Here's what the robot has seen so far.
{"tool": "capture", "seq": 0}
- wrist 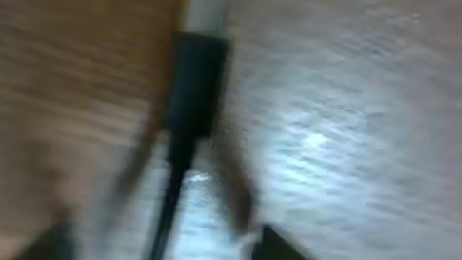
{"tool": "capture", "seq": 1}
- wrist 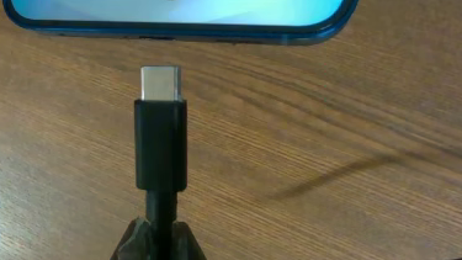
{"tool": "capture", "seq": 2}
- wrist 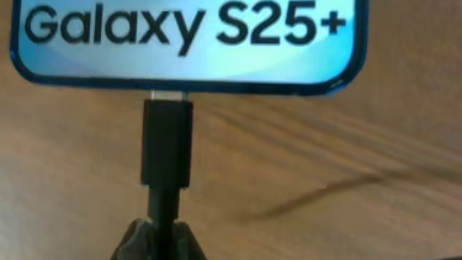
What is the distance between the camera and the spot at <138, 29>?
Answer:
7.4 centimetres
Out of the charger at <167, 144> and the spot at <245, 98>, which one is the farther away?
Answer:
The spot at <245, 98>
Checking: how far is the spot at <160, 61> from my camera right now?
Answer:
7.4 centimetres
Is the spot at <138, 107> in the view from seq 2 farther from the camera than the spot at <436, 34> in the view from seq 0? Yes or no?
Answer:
Yes
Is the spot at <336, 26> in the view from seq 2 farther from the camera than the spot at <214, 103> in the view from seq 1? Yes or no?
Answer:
No
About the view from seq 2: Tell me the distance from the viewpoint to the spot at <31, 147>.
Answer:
31.0 centimetres
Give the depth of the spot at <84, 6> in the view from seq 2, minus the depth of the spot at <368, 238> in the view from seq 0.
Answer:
-4.7 centimetres
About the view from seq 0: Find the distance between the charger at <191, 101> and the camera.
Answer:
8.1 centimetres
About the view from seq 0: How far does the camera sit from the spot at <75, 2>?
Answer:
7.0 centimetres
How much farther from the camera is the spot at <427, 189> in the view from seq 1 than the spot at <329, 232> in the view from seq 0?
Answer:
17.9 centimetres
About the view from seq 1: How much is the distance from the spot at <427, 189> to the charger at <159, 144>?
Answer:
25.4 centimetres
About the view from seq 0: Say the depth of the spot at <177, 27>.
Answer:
7.7 centimetres
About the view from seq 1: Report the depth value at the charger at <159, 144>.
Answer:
9.1 centimetres
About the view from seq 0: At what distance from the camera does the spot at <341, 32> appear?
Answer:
8.7 centimetres
